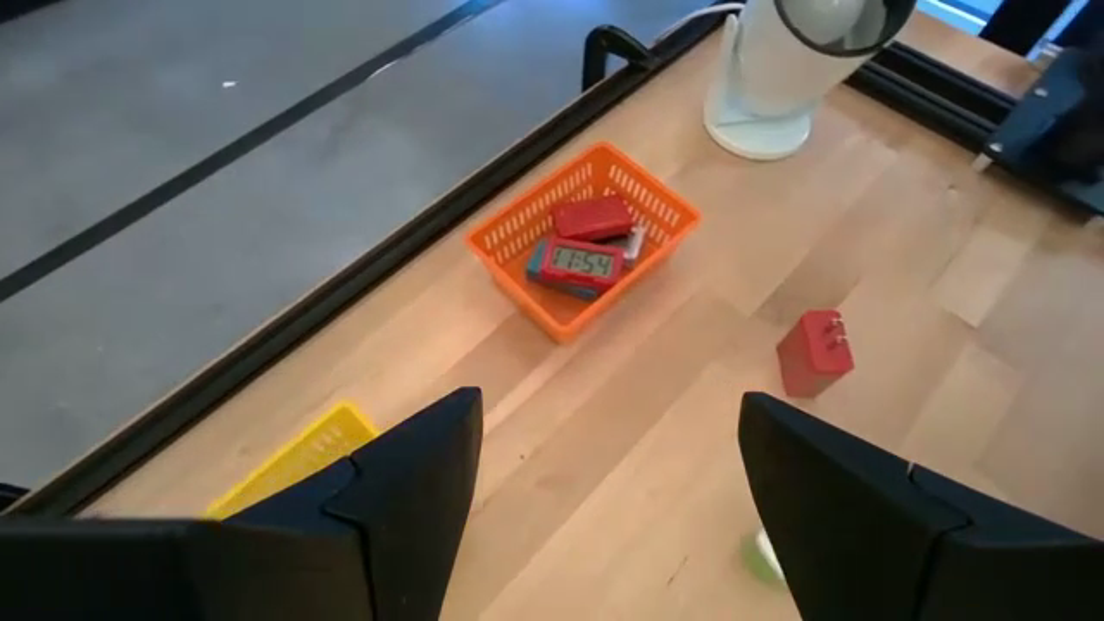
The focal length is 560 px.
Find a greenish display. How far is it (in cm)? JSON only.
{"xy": [573, 259], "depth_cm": 44.3}
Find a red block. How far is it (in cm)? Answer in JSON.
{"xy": [815, 351], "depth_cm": 38.2}
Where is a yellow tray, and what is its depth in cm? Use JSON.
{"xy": [342, 430], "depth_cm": 36.3}
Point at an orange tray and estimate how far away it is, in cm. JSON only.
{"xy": [599, 173], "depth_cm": 48.5}
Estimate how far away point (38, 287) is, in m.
1.45
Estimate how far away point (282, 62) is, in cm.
189.9
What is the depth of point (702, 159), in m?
0.54
